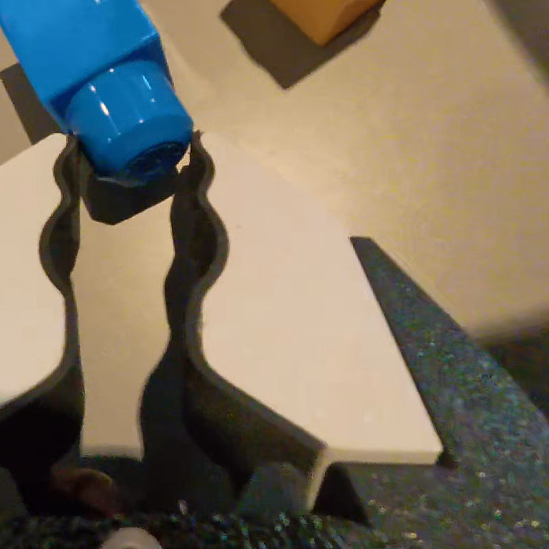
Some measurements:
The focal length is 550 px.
Of the point at (383, 91) and the tipped single block near (77, 23), the one in front from the camera's view is the tipped single block near (77, 23).
Comparing the point at (201, 242) with the point at (537, 24), the object at greater depth is the point at (537, 24).
The camera depth at the point at (214, 193) is 10.6 cm.
